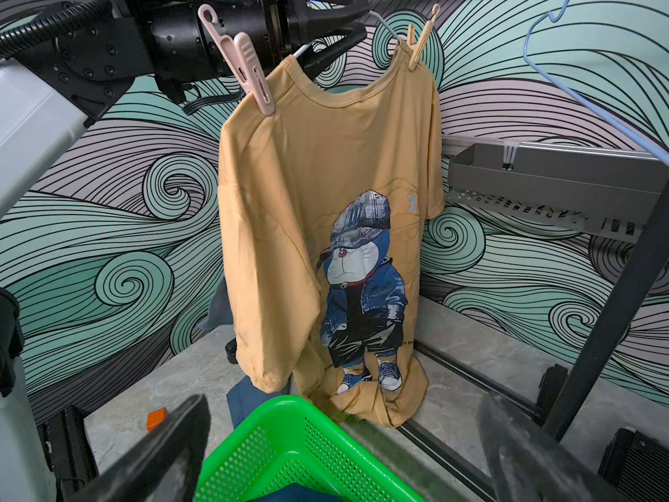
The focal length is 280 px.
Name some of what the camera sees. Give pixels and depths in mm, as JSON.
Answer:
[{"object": "basket", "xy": [273, 452], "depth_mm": 478}]

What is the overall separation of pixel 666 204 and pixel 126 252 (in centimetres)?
81.6

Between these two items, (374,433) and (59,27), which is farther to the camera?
(374,433)

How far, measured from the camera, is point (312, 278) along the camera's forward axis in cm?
28.7

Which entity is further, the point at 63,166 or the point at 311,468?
the point at 63,166

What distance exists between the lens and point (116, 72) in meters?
0.212

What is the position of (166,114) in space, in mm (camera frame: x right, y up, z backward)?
(-353, 269, -595)

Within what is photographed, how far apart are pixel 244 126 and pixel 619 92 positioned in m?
0.509

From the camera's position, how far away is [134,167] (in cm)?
58.4

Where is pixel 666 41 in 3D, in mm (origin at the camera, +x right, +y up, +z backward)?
(413, 243, -340)

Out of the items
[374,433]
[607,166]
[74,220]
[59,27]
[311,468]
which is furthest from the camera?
[74,220]

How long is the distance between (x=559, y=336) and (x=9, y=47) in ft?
2.754

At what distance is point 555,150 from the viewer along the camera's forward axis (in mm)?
434

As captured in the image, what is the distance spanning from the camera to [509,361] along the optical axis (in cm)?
58.5

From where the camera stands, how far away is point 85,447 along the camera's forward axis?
542mm

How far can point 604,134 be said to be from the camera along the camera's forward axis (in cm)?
41.4

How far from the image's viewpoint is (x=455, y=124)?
556 millimetres

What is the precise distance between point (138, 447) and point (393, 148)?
39.6cm
